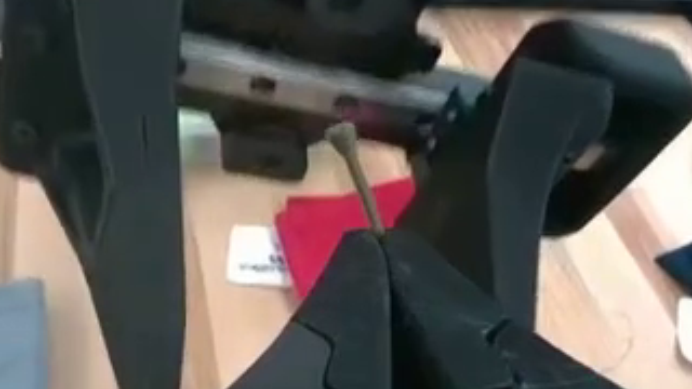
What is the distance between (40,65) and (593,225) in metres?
0.392

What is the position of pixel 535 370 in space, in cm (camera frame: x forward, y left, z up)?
(6.6, -1.7, -1.6)

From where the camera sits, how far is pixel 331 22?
156 millimetres

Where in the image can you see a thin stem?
[351, 176]

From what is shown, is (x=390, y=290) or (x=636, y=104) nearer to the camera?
(x=390, y=290)

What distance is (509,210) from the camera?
141 millimetres

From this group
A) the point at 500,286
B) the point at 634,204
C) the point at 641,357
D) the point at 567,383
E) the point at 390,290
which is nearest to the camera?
the point at 567,383

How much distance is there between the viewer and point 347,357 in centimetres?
6.7

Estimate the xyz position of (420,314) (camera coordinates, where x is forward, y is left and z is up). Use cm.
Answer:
(7.8, -0.8, -1.3)

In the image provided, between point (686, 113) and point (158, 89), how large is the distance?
12.3cm

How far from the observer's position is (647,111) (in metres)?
0.169

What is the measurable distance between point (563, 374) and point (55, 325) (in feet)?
0.991

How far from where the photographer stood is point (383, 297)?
3.23 inches

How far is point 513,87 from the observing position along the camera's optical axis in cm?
14.7

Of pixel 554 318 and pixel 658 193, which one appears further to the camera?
pixel 658 193

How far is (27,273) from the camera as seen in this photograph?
0.333 m

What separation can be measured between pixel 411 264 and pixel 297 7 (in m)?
0.081

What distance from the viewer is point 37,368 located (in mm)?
293
